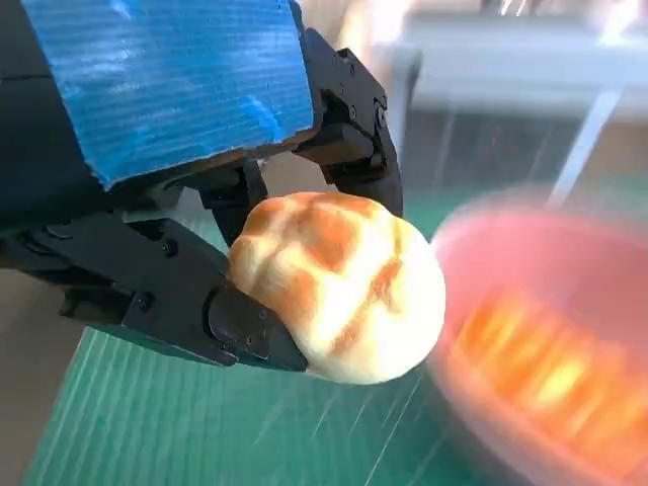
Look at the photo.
Point (525, 127) is at a depth of 41.2 inches.
Of point (343, 407) and the bowl at (547, 354), the one sitting further away is point (343, 407).
The depth of point (553, 277) exceeds that of the round bread roll at (339, 285) by 6.6 inches.
Straight-line distance, the bowl at (547, 354) to the round bread roll at (339, 285): 6.7 inches.
The depth of point (616, 327) is 10.3 inches.
Point (525, 127) and point (95, 411) sit about 44.5 inches from each other.
